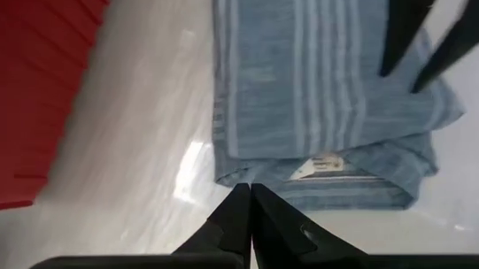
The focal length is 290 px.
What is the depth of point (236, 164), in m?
0.354
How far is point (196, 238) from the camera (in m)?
0.066
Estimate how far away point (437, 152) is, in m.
0.354
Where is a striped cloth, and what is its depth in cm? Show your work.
Pixel: (306, 104)
Edge pixels: (214, 97), (455, 97)
Size in pixels = 455 - 214 = 241 px
True size ≈ 28.6 cm
Distance = focal length · true size / size in pixels = 290 · 28.6 / 241 = 34.4 cm
